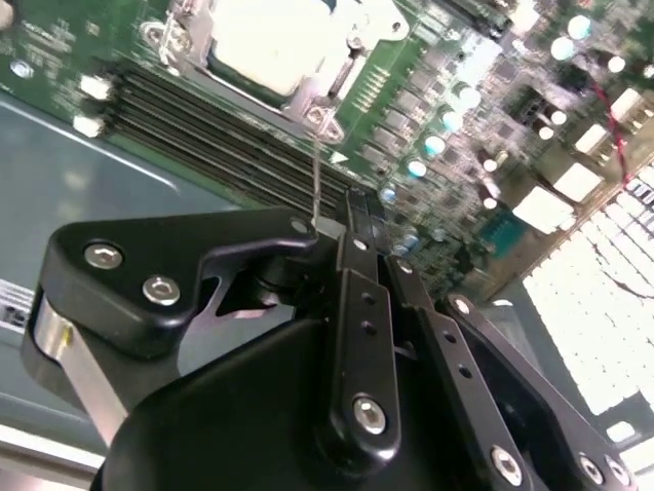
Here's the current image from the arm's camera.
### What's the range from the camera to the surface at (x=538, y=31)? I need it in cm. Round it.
17

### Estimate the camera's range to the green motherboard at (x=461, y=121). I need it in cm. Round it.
20

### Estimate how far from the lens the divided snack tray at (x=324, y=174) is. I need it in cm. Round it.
Can't see any divided snack tray.

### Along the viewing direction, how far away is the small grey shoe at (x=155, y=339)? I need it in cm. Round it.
No small grey shoe visible.

